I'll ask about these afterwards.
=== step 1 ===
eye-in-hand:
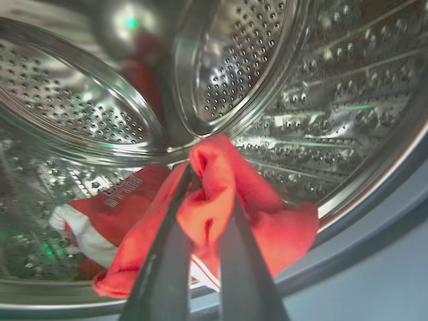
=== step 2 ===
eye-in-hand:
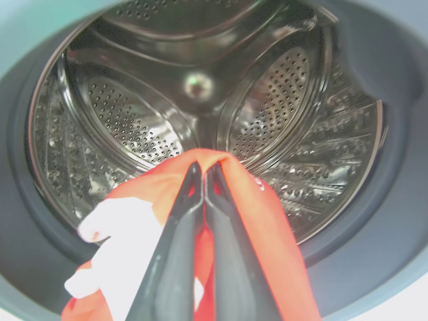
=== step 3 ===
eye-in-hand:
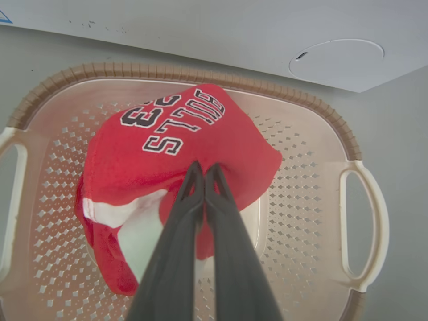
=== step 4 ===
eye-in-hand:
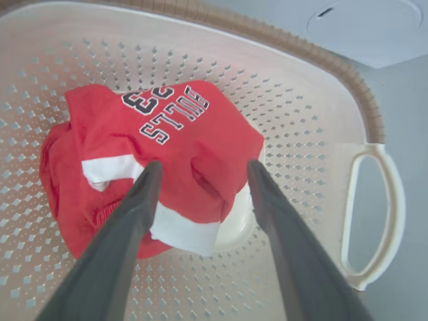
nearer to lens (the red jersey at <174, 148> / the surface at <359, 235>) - The red jersey at <174, 148>
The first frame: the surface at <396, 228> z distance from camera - 0.145 m
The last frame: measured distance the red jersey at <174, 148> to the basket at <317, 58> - 0.130 m
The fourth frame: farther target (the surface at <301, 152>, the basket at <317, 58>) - The surface at <301, 152>
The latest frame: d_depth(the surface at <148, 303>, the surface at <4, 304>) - 0.058 m
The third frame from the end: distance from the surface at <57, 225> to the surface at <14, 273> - 0.053 m
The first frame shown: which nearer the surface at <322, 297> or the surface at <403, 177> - The surface at <403, 177>
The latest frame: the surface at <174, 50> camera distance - 0.175 m
